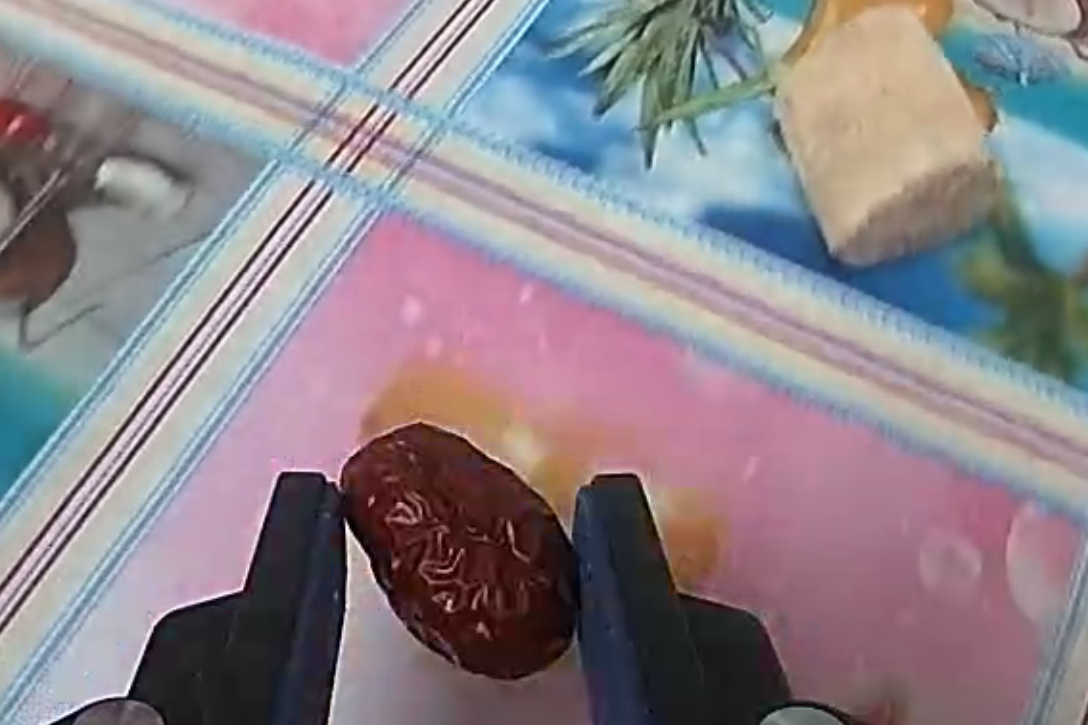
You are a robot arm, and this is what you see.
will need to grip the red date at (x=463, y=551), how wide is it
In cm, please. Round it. roughly 2 cm
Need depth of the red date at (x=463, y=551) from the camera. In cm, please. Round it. roughly 12 cm
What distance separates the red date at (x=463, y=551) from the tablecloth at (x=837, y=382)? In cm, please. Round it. roughly 8 cm
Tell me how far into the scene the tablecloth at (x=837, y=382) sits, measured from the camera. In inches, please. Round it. roughly 7 in
